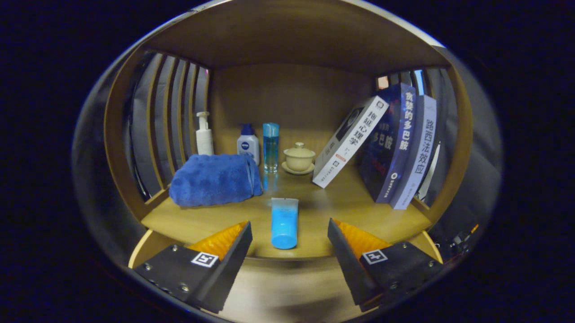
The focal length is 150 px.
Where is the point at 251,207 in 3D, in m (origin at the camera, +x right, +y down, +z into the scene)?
(-0.069, 0.080, 0.242)

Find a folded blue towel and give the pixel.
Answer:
(215,179)

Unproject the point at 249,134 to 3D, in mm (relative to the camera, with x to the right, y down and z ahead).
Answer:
(-112, -102, 379)

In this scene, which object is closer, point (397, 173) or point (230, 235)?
point (230, 235)

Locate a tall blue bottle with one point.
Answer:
[271,147]

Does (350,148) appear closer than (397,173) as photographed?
No

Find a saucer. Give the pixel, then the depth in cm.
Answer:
(298, 172), 36.9 cm

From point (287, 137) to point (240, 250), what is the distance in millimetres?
385

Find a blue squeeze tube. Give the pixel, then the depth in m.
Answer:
[284, 221], 0.166 m

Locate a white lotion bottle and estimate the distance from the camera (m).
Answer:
(248, 144), 0.380 m

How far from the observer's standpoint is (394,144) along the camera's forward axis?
211 mm

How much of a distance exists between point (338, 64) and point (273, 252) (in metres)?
0.524

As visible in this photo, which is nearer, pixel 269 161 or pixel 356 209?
pixel 356 209

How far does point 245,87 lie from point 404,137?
42.8 cm

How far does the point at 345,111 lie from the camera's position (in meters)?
0.410

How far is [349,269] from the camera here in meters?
0.069

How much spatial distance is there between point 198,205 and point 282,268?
18.3 centimetres

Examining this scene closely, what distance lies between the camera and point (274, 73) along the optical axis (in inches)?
13.70

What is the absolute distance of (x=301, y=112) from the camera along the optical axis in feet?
1.331

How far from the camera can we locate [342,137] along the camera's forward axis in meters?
0.296

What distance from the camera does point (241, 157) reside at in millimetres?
297

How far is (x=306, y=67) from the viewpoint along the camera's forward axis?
13.47 inches

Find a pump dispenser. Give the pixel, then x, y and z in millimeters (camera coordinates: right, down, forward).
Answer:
(204,134), at (-227, -99, 331)
